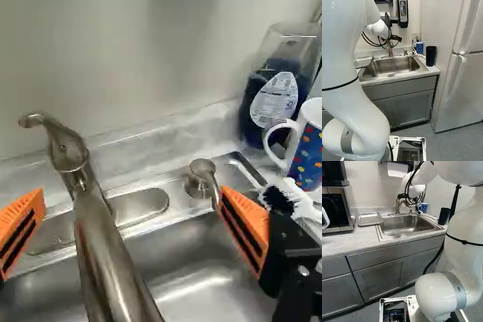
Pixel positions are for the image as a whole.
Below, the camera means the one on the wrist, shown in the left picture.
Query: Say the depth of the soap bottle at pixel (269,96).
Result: 0.356 meters.
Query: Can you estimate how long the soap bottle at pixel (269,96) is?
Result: 0.216 meters.
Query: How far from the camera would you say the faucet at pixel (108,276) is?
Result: 0.141 meters.
